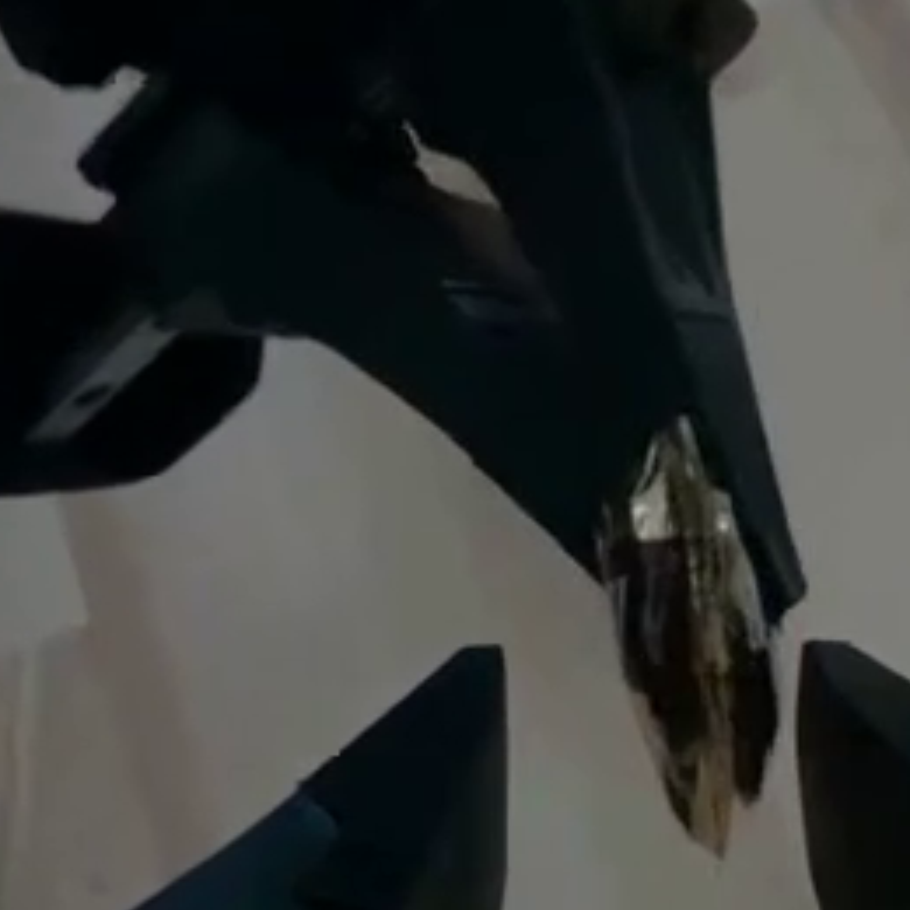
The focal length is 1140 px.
Estimate the gold wrapper's real width, not how big it looks in the image. I need it in mm.
13 mm

